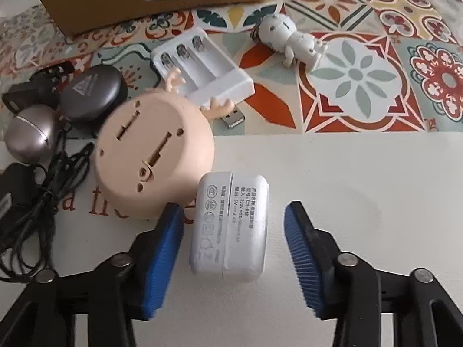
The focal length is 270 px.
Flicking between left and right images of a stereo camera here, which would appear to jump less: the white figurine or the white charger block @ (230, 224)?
The white figurine

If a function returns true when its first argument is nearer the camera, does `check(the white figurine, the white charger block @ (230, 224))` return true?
No

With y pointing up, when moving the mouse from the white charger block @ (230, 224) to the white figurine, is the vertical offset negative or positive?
Positive

